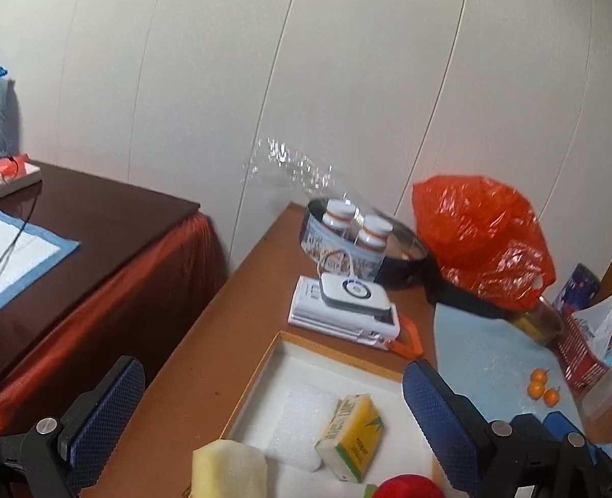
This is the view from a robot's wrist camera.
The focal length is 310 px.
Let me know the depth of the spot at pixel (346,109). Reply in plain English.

It's about 68.9 cm away.

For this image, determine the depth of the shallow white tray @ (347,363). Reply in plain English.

I'd estimate 34.5 cm.

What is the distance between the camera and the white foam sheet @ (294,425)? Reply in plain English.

27.3 cm.

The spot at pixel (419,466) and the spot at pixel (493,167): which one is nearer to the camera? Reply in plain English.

That would be the spot at pixel (419,466).

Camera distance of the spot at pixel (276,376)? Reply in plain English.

The spot at pixel (276,376) sits about 32.2 cm away.

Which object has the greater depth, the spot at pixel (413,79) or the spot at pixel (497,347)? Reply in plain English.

The spot at pixel (413,79).

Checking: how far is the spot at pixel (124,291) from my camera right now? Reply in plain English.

The depth is 49.2 cm.

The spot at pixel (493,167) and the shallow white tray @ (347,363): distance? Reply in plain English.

About 63.3 cm, straight-line.

